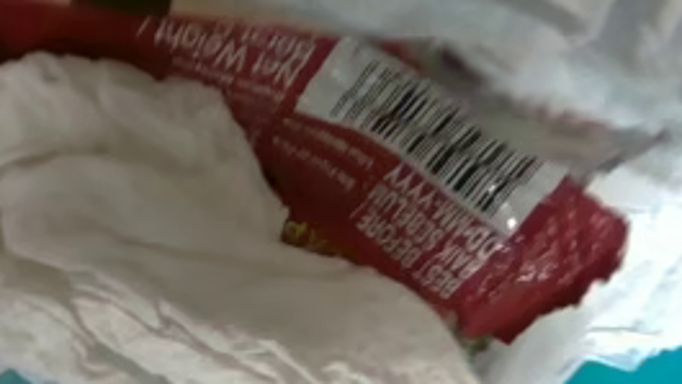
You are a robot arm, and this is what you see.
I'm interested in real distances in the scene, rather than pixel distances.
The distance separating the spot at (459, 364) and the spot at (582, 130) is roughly 3.5cm.
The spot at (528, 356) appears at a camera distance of 12.3cm.
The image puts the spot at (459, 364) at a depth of 10.7cm.
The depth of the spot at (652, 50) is 10.5cm.
